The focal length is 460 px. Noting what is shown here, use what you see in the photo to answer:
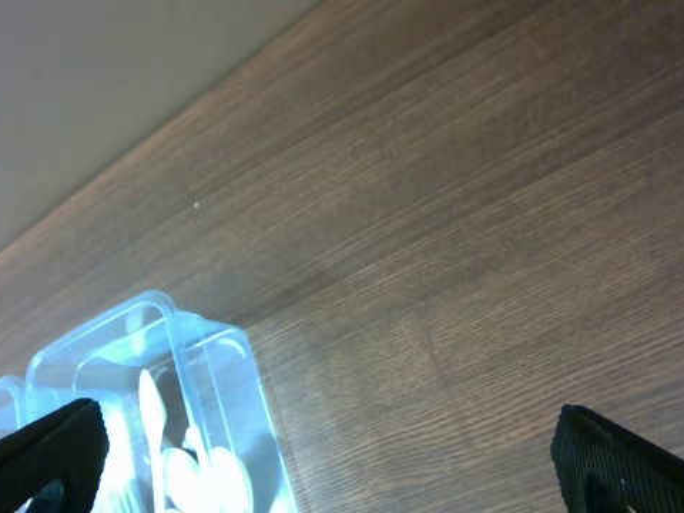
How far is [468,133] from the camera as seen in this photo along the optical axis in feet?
1.105

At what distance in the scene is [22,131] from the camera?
1.304 feet

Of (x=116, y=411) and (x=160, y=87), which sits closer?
(x=116, y=411)

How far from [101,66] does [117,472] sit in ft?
1.110

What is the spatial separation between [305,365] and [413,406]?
8.4cm

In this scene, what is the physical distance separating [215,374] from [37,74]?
279 millimetres

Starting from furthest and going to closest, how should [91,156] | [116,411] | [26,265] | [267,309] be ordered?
1. [26,265]
2. [91,156]
3. [116,411]
4. [267,309]

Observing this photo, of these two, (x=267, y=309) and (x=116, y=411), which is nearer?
(x=267, y=309)

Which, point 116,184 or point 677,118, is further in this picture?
point 116,184

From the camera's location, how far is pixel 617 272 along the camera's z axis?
0.925 ft

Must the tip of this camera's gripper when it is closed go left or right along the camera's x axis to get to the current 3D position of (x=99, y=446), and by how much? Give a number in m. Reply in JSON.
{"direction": "left", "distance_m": 0.046}

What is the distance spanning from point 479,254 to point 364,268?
3.23 inches

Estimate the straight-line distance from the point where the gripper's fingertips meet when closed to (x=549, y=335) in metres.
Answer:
0.233

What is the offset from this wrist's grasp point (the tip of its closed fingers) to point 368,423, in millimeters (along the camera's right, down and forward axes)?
(21, 79, 220)

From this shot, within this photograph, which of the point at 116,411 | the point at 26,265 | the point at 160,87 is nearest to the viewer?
the point at 116,411

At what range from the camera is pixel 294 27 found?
0.421 m

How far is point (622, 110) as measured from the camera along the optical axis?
303 mm

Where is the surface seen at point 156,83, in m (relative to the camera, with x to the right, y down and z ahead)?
(-0.170, -0.158, 0.414)

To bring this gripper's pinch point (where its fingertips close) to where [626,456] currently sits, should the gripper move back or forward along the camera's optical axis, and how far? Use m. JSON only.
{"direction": "back", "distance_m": 0.021}

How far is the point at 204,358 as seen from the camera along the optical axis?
373mm

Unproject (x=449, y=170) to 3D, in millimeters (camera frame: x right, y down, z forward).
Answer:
(77, -62, 336)

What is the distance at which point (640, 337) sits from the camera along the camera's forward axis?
0.270 m

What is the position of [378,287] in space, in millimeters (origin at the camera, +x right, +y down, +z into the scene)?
(26, 22, 335)

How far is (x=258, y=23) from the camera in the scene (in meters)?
0.407

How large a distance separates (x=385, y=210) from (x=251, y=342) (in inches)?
5.76

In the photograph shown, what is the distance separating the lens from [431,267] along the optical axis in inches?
12.76

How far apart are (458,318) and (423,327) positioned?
0.023m
